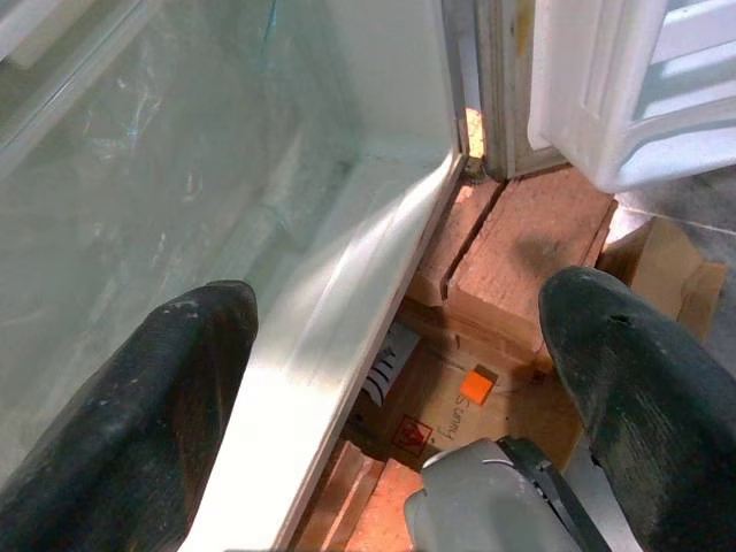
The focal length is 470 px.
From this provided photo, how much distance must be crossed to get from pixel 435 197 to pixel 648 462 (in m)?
0.327

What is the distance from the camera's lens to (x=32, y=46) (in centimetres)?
18.3

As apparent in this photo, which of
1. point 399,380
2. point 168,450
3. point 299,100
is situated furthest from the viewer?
point 399,380

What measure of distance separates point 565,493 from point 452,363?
0.348m

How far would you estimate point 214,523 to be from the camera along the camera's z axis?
29.3cm

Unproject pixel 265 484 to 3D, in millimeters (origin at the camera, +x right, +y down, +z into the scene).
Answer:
(-67, 137, 301)

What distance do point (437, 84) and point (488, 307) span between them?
19.1cm

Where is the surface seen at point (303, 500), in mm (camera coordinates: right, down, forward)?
(-43, 150, 304)

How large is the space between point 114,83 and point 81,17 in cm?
3.3

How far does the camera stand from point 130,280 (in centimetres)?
28.4

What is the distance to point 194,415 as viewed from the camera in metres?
0.069

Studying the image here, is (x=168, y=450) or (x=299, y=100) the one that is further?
(x=299, y=100)

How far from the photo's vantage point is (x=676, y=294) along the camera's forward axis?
0.509 meters

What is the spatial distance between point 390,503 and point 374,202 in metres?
0.283

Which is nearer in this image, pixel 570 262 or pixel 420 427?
pixel 570 262

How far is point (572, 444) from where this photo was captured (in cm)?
48.1

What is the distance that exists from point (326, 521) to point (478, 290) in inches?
9.18

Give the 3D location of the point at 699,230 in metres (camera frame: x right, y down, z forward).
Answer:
(0.424, -0.054, 0.590)

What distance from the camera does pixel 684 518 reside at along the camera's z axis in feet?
0.203

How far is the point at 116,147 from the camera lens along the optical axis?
242 millimetres

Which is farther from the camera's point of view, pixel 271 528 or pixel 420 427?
pixel 420 427

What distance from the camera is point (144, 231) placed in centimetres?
28.0

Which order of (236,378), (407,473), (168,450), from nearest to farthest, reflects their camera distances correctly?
(168,450), (236,378), (407,473)
